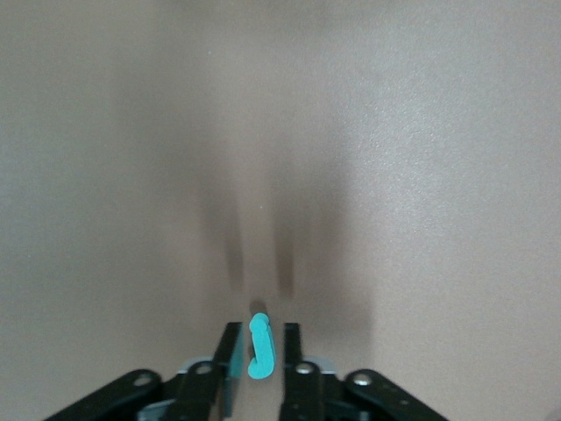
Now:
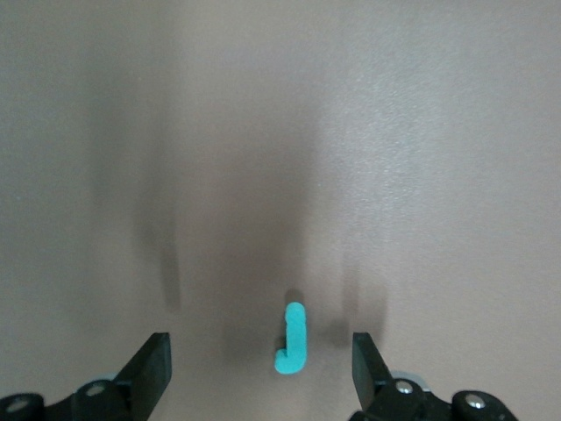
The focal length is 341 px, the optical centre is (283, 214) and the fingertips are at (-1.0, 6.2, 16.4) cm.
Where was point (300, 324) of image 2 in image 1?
[263, 331]
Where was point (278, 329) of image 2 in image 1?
[248, 340]
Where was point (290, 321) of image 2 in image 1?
[255, 331]
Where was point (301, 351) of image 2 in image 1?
[269, 355]
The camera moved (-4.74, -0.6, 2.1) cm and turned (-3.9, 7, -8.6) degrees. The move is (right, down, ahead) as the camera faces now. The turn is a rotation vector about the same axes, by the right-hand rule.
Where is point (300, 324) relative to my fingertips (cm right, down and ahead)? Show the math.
Same point in image 1: (263, 331)
Lens distortion: small
Without the rotation = (263, 331) rotated by (3.9, -7, 8.6) degrees = (206, 300)
Parallax in x = 206 - 300 = -94 px
Pixels from centre = 206 - 283 = -77 px
Depth = (focal length * move right - pixels from centre * move ahead) / parallax = (341 * (-4.74) - (-77) * 2.1) / (-94) = (-1616.34 - (-161.7)) / (-94) = -1454.64 / (-94) = 15.5 cm
Right of the camera = (x - centre x) * depth / focal length = (300 - 283) * 15.5 / 341 = 0.8 cm
Down from the camera = (y - centre y) * depth / focal length = (324 - 214) * 15.5 / 341 = 5.0 cm
From the fingertips = (right, down, depth) - fingertips = (0.8, 5.0, 15.5) - (-1.0, 6.2, 16.4) = (1.8, -1.2, -0.9) cm
Between the fingers? maybe
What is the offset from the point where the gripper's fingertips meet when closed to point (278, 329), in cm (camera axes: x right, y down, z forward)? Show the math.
Same point in image 1: (248, 340)
Lens distortion: small
Without the rotation = (248, 340) rotated by (3.9, -7, 8.6) degrees = (190, 307)
Parallax in x = 190 - 278 = -88 px
Pixels from centre = 190 - 283 = -93 px
Depth = (focal length * move right - pixels from centre * move ahead) / parallax = (341 * (-4.74) - (-93) * 2.1) / (-88) = (-1616.34 - (-195.3)) / (-88) = -1421.04 / (-88) = 16.1 cm
Right of the camera = (x - centre x) * depth / focal length = (278 - 283) * 16.1 / 341 = -0.2 cm
Down from the camera = (y - centre y) * depth / focal length = (329 - 214) * 16.1 / 341 = 5.4 cm
From the fingertips = (right, down, depth) - fingertips = (-0.2, 5.4, 16.1) - (-1.0, 6.2, 16.4) = (0.8, -0.8, -0.3) cm
Between the fingers? yes
